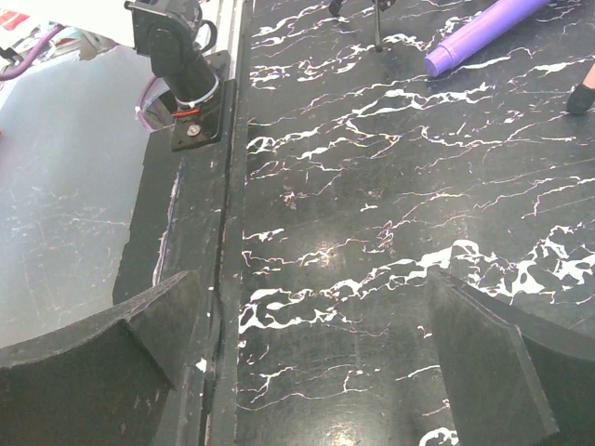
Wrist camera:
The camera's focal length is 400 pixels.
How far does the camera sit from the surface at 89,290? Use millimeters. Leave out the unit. 450
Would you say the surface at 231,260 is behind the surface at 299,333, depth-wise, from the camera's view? Yep
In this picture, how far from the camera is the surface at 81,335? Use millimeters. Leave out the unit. 90
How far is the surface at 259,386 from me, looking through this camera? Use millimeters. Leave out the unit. 326
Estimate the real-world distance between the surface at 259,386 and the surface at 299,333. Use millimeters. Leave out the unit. 53
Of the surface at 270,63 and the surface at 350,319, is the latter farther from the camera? Nope
